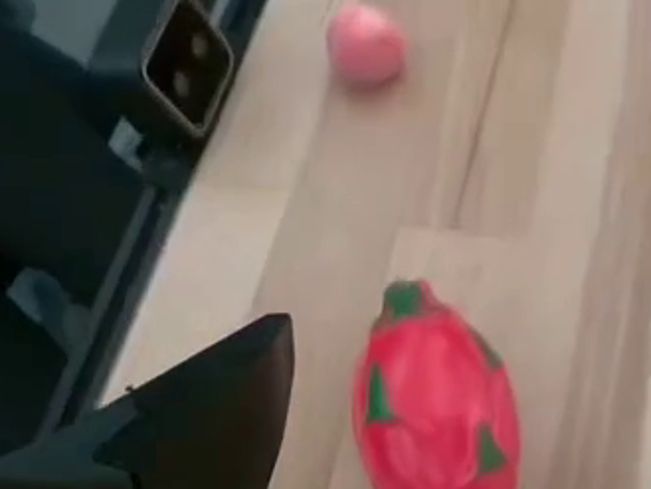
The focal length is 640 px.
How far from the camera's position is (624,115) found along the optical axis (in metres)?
0.232

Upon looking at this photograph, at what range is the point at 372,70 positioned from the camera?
25.5cm

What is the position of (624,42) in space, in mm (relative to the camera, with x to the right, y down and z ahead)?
(121, -82, 244)

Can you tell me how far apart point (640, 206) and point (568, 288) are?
40 millimetres

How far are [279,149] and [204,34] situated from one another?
0.176 ft

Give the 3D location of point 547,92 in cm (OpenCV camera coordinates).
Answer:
(8.8, -6.1, 24.5)

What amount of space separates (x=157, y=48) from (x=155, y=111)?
0.024 metres

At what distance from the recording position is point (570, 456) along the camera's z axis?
0.194m

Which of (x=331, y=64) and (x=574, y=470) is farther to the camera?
(x=331, y=64)

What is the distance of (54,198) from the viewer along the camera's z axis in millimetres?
618

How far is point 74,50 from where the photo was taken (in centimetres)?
152.3

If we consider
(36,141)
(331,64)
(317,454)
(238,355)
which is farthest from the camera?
(36,141)

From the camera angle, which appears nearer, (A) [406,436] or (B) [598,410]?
(A) [406,436]

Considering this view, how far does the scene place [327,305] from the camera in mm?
236

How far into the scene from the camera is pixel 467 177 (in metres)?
0.240

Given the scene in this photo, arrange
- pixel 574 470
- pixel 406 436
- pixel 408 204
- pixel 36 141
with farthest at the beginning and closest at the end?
1. pixel 36 141
2. pixel 408 204
3. pixel 574 470
4. pixel 406 436

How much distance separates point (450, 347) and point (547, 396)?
0.171 feet

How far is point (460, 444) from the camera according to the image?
163mm

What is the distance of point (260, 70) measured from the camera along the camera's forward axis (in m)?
0.287

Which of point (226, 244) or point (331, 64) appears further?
point (331, 64)

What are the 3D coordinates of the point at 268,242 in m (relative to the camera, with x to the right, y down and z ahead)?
(-0.021, -0.001, 0.253)

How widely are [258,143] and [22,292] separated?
55.9 cm

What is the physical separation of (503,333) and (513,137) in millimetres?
78
